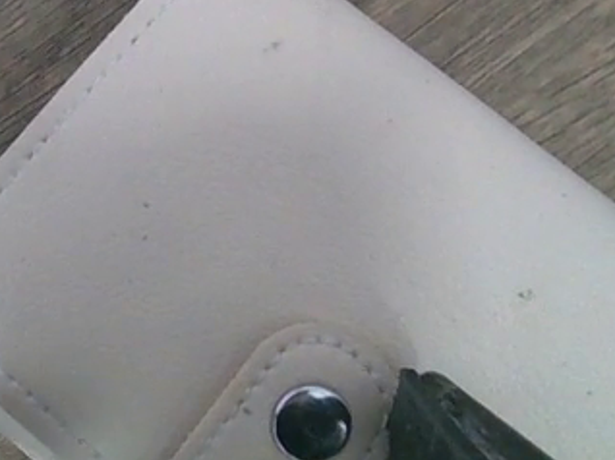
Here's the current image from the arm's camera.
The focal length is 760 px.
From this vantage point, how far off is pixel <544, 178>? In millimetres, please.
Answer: It's about 106mm away.
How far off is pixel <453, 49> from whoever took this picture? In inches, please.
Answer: Looks like 4.7in.
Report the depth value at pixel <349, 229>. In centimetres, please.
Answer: 10.2cm.
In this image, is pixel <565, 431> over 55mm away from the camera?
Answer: Yep
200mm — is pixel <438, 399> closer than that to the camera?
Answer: Yep
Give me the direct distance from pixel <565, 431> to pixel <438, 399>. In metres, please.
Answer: That's roughly 0.024m.
